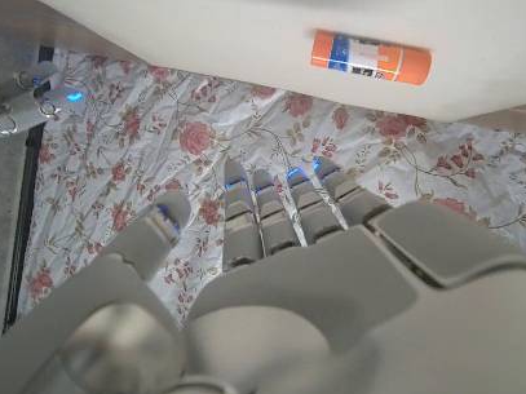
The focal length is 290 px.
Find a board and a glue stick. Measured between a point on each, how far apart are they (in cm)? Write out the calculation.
Board: at (190, 3), depth: about 26.5 cm
Glue stick: at (372, 56), depth: about 25.8 cm
Difference across the image: about 17.1 cm
Depth difference = 26.5 - 25.8 = 0.7 cm
Straight-line distance = sqrt(difference across the image^2 + depth difference^2) = sqrt(17.1^2 + 0.7^2) = 17.1 cm
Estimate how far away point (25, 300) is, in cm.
91.3
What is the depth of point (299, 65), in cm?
38.4
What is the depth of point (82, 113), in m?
0.815
